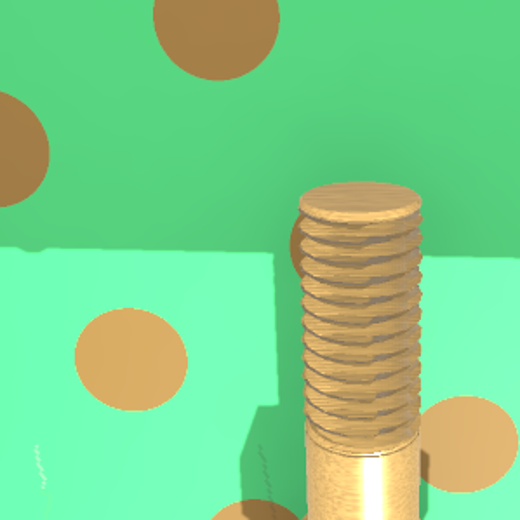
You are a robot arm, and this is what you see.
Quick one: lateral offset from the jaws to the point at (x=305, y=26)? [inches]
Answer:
0.3 inches to the left
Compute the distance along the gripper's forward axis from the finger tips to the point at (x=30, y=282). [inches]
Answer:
About 0.6 inches
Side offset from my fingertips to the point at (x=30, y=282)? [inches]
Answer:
1.5 inches to the left
